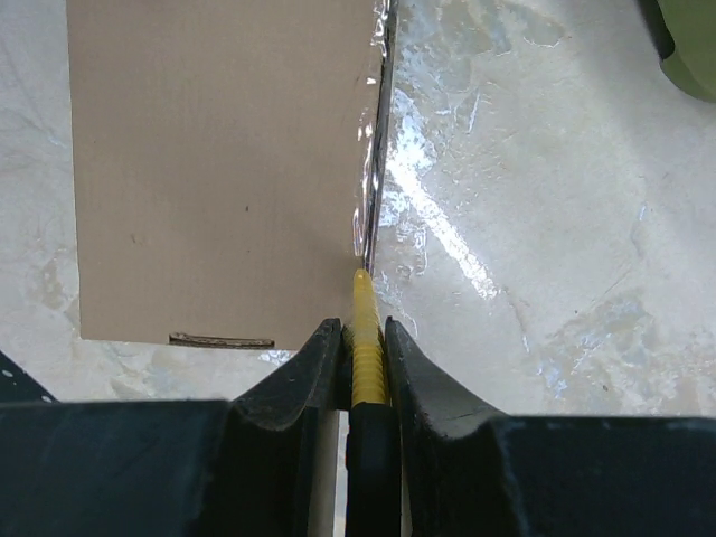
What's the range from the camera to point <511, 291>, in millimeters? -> ~254 mm
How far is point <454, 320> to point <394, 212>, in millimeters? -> ~72 mm
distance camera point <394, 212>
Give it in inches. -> ~9.4 in
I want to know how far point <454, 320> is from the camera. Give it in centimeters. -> ~25.5 cm
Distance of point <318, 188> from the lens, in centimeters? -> ~20.5 cm
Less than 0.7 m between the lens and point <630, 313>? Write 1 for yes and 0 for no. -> 1
